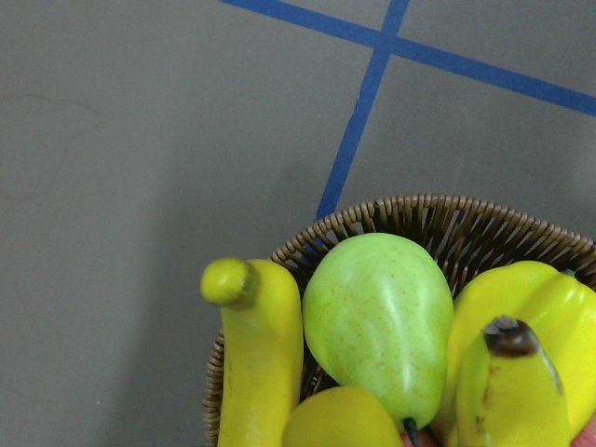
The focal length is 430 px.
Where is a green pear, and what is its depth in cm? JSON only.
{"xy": [377, 304], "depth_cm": 18.3}
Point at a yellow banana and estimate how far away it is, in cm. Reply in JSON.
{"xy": [255, 291], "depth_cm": 15.7}
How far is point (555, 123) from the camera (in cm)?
24.1
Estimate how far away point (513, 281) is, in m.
0.203
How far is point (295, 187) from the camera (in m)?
0.260
